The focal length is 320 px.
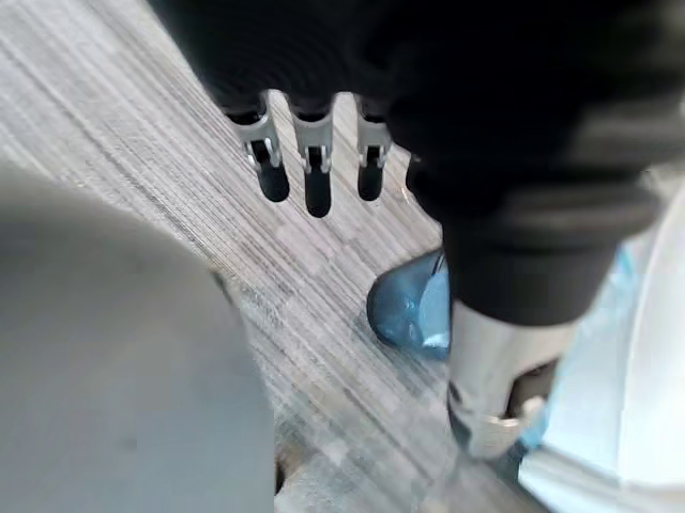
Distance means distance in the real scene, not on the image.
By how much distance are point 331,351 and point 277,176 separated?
0.455 m

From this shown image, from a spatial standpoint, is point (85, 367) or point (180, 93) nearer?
point (85, 367)

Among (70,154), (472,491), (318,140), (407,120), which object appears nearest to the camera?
(407,120)

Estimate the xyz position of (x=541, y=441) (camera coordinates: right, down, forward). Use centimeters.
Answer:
(33.3, 31.1, 56.9)

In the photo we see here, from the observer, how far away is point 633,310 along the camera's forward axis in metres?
0.495

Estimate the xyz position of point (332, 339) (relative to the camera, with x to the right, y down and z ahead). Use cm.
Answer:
(-3.5, 13.2, 57.8)

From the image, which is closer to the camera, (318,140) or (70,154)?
(318,140)

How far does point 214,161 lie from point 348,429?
1.689 ft

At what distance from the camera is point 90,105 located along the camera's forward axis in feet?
1.597

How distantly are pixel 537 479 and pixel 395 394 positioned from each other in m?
0.259

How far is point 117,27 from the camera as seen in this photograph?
0.524 metres

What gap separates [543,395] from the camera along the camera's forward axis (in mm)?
73

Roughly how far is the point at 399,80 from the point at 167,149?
581 mm

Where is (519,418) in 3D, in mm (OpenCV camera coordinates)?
(40, 36, 77)

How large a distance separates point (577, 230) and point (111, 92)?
0.665 meters

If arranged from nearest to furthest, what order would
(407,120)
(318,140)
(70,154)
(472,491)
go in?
(407,120) < (318,140) < (70,154) < (472,491)

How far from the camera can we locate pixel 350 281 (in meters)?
0.615

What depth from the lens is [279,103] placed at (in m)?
0.631

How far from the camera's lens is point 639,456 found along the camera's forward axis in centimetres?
41.8

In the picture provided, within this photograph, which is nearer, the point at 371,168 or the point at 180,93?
the point at 371,168

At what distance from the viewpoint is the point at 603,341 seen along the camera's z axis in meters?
0.510

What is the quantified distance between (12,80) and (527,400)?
70.9cm

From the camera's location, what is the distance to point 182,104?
21.46 inches
